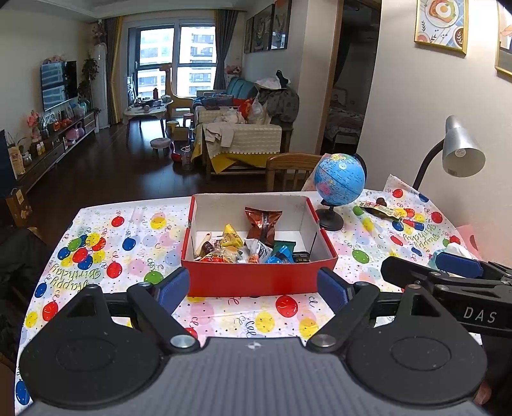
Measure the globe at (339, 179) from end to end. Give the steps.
True span ≈ 13.0 cm
Edge pixels: (328, 157), (351, 202)
Span in pixels = √((351 - 328)² + (202 - 157)²) = 51 px
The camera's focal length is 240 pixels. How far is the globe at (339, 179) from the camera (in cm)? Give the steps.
Distance from the camera = focal length × true span / span in pixels = 240 × 13.0 / 51 = 61.2 cm
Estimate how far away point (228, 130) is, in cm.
199.5
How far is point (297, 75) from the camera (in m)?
1.987
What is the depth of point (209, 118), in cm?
247.6
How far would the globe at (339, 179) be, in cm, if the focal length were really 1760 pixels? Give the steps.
Distance from the camera = focal length × true span / span in pixels = 1760 × 13.0 / 51 = 448.6 cm
